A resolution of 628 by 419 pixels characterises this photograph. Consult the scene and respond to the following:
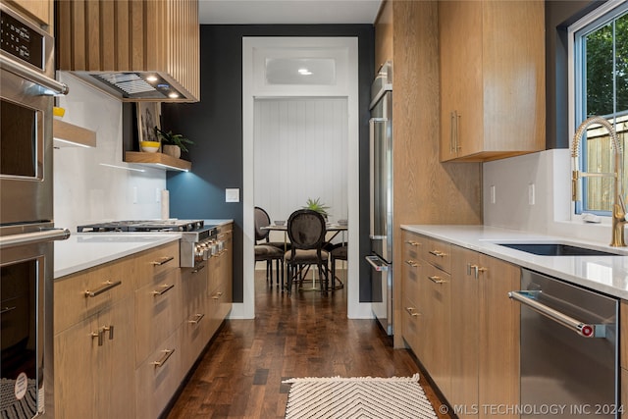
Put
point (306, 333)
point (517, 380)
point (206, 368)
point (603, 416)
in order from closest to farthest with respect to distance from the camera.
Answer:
point (603, 416) → point (517, 380) → point (206, 368) → point (306, 333)

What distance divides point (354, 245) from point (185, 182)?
1.64 metres

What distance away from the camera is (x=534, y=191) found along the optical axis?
8.68ft

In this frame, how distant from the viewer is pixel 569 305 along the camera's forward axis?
119 centimetres

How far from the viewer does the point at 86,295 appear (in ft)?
4.65

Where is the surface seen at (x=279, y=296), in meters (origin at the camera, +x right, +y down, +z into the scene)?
(-0.39, 0.97, 5.27)

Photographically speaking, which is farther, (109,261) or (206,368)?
(206,368)

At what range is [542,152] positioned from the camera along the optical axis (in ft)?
8.41

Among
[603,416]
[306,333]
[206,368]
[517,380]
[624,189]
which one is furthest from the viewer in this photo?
[306,333]

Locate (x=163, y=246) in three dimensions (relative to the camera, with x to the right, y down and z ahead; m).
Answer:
(-0.70, 0.17, 2.21)

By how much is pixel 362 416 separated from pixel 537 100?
74.3 inches

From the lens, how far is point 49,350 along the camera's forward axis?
1184mm

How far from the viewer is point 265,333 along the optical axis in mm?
3818

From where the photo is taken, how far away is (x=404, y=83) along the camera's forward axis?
3.42 meters

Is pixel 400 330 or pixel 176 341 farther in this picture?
pixel 400 330

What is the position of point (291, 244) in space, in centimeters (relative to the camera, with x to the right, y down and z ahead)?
(-25, 40, 530)

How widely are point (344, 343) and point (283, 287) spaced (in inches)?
91.0

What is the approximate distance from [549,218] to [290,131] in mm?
5180

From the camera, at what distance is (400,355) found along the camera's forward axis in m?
3.26

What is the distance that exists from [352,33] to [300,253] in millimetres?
2375

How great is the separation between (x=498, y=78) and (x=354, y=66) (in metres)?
1.96

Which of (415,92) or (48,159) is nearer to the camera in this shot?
(48,159)

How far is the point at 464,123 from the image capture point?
285 centimetres
